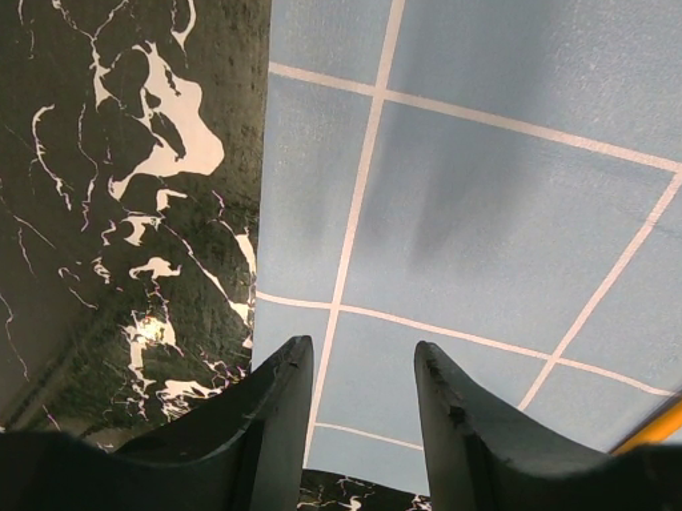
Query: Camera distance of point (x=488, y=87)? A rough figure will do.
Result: Roughly 13 cm.
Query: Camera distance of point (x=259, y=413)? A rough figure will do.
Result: Roughly 9 cm.
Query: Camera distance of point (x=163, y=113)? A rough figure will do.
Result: Roughly 16 cm.
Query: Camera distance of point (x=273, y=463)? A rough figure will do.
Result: Roughly 9 cm.
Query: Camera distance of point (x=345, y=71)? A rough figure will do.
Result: Roughly 14 cm.
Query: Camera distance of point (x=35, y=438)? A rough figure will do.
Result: Roughly 3 cm.
